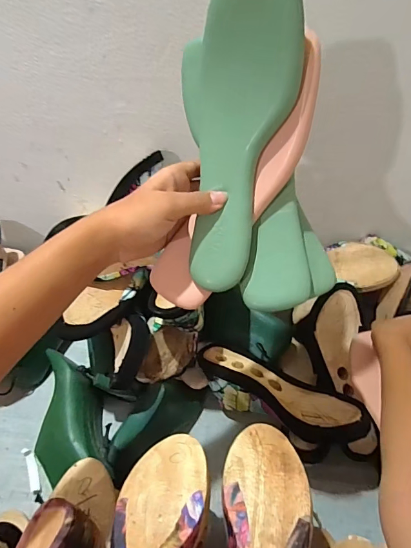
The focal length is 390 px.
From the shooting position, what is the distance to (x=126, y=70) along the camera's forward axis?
1.625ft

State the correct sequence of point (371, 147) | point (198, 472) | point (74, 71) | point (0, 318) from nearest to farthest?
point (0, 318), point (198, 472), point (74, 71), point (371, 147)

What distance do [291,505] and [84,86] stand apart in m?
0.53

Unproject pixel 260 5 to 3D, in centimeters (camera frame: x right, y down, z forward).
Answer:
(3.7, -18.0, 26.7)

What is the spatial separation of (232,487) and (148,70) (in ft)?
1.56

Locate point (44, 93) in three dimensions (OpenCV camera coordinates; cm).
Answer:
(-21.3, -23.8, 51.9)

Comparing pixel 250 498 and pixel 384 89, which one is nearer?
pixel 250 498

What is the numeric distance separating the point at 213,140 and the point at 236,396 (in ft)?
1.22

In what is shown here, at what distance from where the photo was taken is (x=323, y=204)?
2.010 feet

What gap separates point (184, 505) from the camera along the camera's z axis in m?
0.33

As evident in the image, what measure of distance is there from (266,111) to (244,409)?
1.368 feet

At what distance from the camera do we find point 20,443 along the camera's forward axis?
0.57m

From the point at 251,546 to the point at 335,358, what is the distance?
32.7cm

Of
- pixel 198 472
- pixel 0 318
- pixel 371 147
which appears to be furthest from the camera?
pixel 371 147

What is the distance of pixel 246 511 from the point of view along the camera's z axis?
0.32 metres

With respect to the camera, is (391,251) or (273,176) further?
(391,251)

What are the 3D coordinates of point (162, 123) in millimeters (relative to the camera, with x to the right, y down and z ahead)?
(-59, -204, 534)

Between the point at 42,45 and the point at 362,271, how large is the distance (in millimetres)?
526

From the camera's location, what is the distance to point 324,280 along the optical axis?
1.117ft

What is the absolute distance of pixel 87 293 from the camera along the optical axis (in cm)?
49.8

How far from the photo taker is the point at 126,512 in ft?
1.07

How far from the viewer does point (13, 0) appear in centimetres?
44.5
